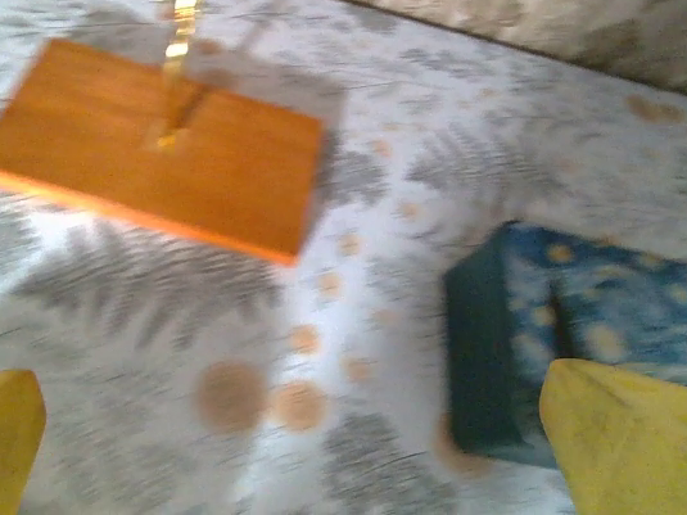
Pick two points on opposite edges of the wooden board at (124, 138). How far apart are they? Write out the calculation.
Actual size ≈ 20.7 cm
Edge pixels: (8, 107), (311, 189)
Size in pixels = sqrt((311 - 8)^2 + (189 - 107)^2) = 314 px
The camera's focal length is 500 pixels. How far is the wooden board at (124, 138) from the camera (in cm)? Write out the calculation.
Distance = focal length * actual size / size in pixels = 500 * 20.7 / 314 = 33.0 cm
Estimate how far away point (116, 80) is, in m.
0.357
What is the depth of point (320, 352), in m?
0.313
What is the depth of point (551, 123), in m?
0.484
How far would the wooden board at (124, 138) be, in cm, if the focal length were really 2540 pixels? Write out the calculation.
Distance = focal length * actual size / size in pixels = 2540 * 20.7 / 314 = 167.4 cm
